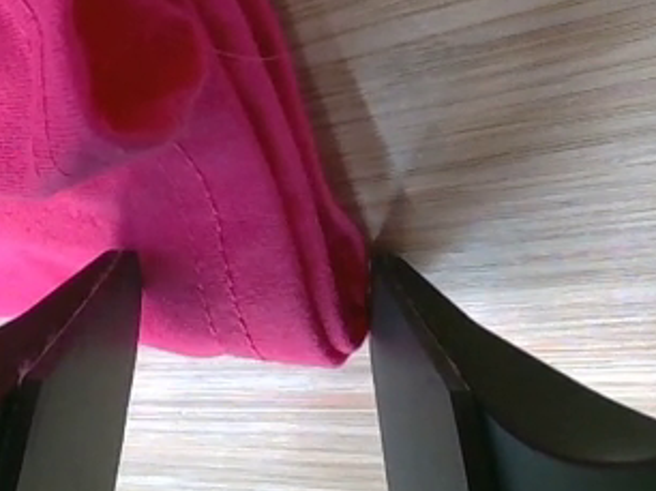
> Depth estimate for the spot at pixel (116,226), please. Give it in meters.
0.142
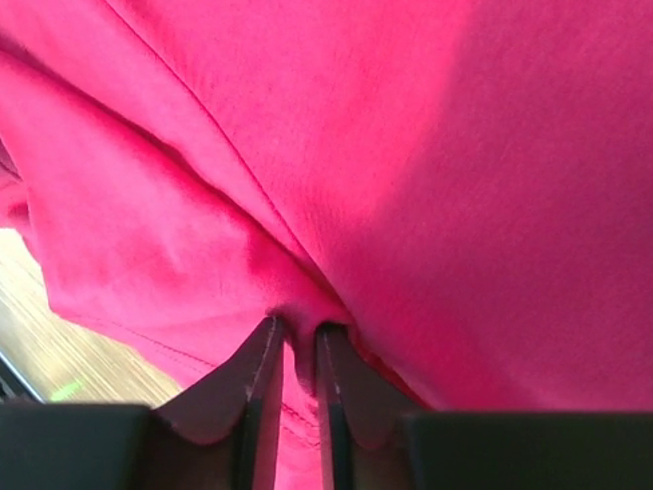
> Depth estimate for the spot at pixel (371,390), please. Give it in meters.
0.091
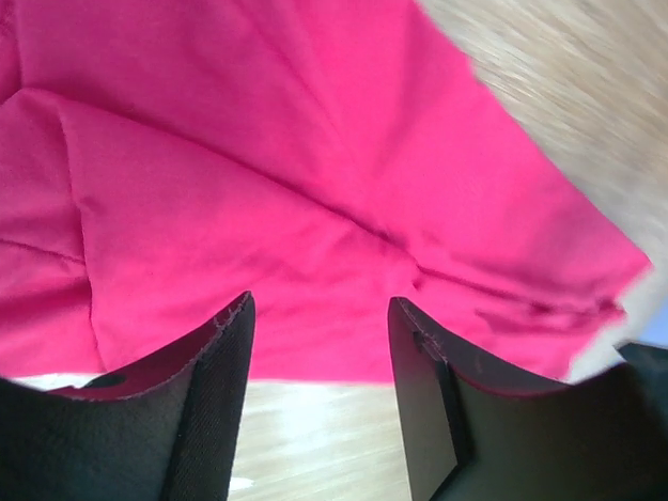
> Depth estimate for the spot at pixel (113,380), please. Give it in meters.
0.075
